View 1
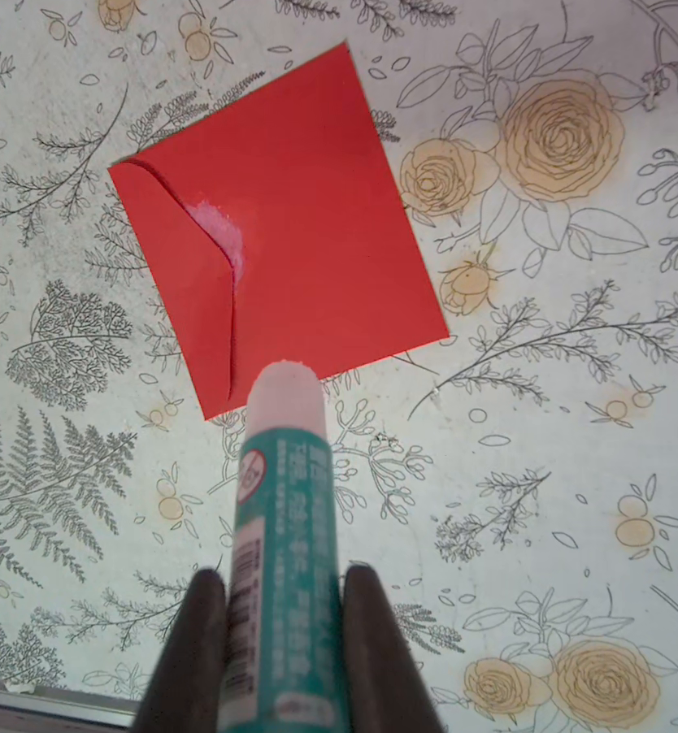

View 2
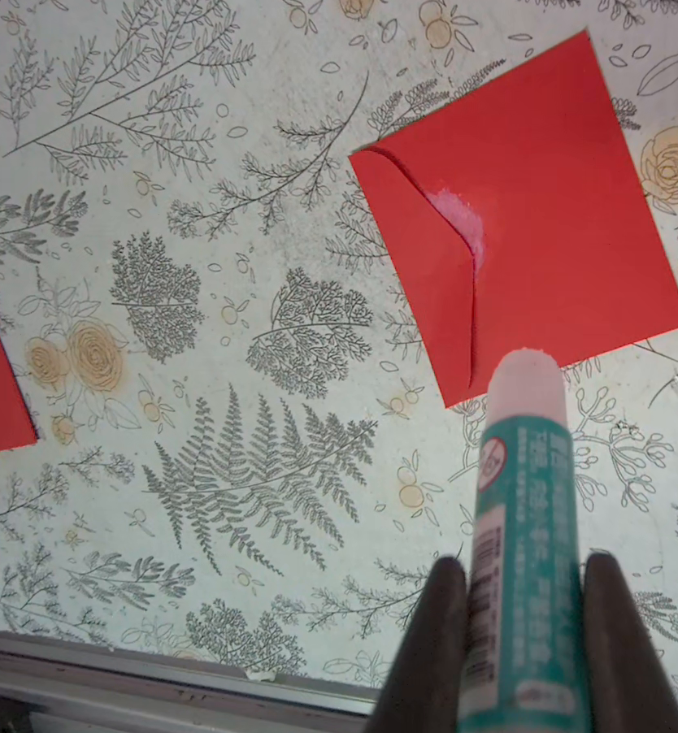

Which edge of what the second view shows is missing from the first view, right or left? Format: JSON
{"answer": "left"}
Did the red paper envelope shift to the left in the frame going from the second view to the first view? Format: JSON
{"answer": "yes"}
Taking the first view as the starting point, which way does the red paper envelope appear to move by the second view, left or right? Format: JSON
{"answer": "right"}
